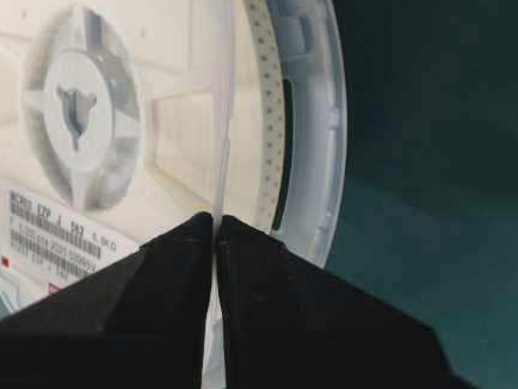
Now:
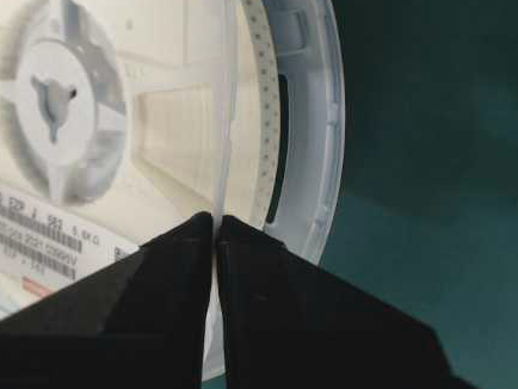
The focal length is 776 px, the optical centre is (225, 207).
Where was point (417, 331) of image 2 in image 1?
on the gripper
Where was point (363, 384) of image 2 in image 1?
on the gripper
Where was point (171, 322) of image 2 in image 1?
on the gripper
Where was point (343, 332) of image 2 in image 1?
on the gripper
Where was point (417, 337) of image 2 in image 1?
on the gripper
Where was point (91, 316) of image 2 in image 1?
on the gripper
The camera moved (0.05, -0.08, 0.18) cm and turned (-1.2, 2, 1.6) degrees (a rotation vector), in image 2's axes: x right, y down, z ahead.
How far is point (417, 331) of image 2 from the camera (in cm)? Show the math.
Match in image 1: it moves with the camera, so can't triangulate
Estimated depth ≈ 8.6 cm
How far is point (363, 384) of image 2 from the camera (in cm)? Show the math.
Match in image 1: it moves with the camera, so can't triangulate
Estimated depth ≈ 7.8 cm
